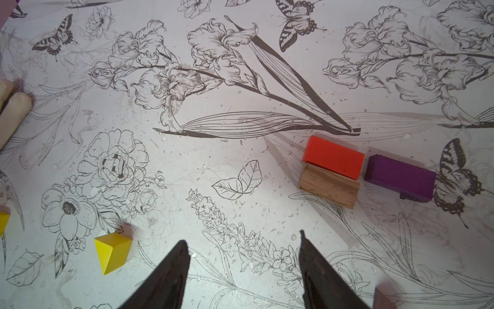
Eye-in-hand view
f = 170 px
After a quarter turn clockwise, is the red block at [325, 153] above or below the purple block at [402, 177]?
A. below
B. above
B
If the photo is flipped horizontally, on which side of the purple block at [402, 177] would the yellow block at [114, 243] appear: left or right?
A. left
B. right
B
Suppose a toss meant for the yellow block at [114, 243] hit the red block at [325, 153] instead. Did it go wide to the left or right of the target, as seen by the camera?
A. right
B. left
A
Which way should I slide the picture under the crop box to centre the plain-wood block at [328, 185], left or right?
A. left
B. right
A
